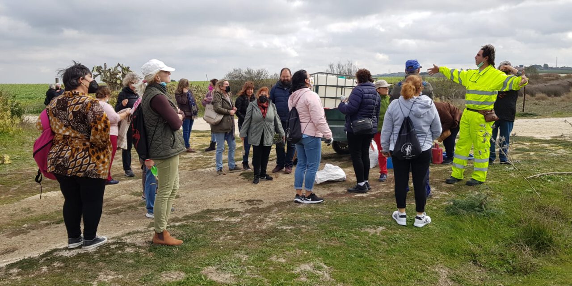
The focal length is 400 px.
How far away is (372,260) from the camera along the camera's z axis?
361 cm

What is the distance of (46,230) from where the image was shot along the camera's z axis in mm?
4840

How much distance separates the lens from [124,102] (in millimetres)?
6363

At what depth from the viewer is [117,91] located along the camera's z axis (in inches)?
907

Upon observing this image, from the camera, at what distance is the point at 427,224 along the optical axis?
446cm

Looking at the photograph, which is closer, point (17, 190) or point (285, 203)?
point (285, 203)

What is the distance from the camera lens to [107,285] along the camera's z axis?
122 inches

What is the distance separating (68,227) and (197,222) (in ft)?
4.67

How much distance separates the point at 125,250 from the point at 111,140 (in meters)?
1.06

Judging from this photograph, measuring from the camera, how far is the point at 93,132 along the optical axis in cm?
348

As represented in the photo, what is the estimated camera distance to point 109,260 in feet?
11.7

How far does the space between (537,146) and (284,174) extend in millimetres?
5990

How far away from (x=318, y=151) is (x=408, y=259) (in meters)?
2.01

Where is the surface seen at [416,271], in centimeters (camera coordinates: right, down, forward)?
(112, 110, 344)

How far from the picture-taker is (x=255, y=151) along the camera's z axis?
22.9ft

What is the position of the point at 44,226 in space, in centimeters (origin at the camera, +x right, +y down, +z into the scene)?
(-299, 104, 499)

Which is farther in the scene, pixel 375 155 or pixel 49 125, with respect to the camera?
pixel 375 155

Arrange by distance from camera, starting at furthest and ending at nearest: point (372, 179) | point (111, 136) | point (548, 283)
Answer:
point (372, 179) → point (111, 136) → point (548, 283)

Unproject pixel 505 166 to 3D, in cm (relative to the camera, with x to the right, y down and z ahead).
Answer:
(382, 41, 701)

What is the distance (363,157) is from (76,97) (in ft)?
12.7

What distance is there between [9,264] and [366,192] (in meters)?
4.38

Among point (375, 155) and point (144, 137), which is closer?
point (144, 137)

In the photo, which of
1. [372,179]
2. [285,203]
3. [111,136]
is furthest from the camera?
[372,179]
